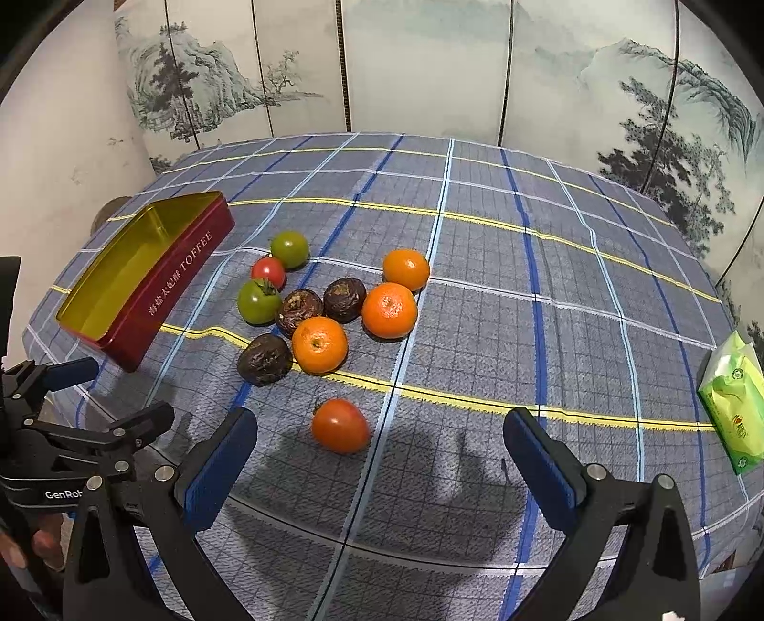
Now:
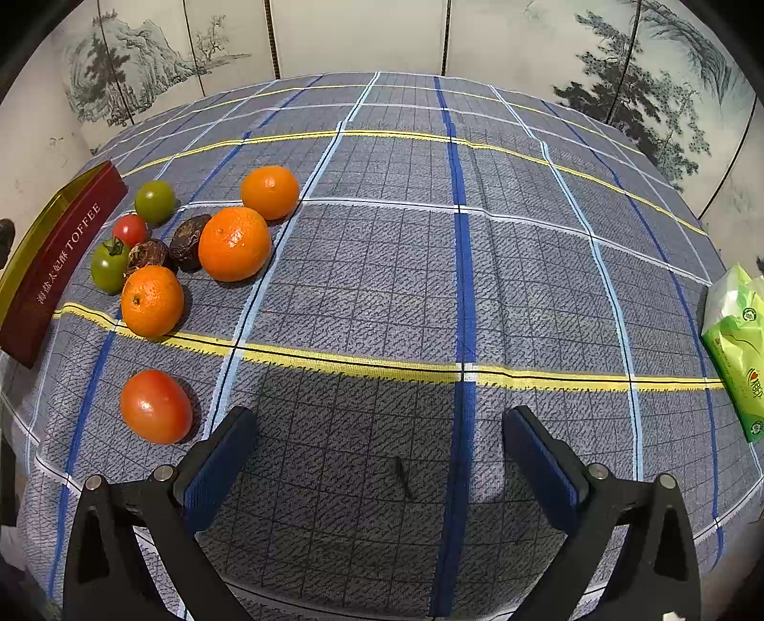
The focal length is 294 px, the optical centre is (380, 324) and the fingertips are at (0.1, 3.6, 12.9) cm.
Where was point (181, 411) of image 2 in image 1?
[362, 430]
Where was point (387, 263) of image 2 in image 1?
[493, 337]
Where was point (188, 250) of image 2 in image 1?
[348, 308]
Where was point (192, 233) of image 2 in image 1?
[351, 295]
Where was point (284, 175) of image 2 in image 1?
[420, 259]
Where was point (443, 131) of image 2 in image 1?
[519, 220]
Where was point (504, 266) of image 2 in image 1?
[563, 342]
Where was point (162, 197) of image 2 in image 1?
[302, 248]
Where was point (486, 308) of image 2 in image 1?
[553, 372]
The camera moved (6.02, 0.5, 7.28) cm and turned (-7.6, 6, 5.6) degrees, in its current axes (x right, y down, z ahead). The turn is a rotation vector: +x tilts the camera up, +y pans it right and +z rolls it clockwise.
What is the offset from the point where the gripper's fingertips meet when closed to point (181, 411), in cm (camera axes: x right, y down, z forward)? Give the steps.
In image 1: (362, 430)
Lens distortion: too large to triangulate
Depth by eye ≈ 9.5 cm
Right of the camera ≈ -8.0 cm
Down from the camera ≈ 3.5 cm
Offset = (right, down, depth) - fingertips = (-8.0, 3.5, 9.5) - (0.1, 3.6, 12.9) = (-8.1, -0.1, -3.4) cm
Between the fingers? no
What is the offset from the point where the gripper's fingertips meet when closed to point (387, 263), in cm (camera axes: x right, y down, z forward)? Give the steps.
In image 1: (493, 337)
Lens distortion: too large to triangulate
Depth by eye ≈ 15.0 cm
Right of the camera = (x - centre x) · depth / focal length = (387 - 380) · 15.0 / 294 = 0.4 cm
Down from the camera = (y - centre y) · depth / focal length = (263 - 324) · 15.0 / 294 = -3.1 cm
Offset = (right, down, depth) - fingertips = (0.4, -3.1, 15.0) - (0.1, 3.6, 12.9) = (0.3, -6.7, 2.1) cm
Between the fingers? no
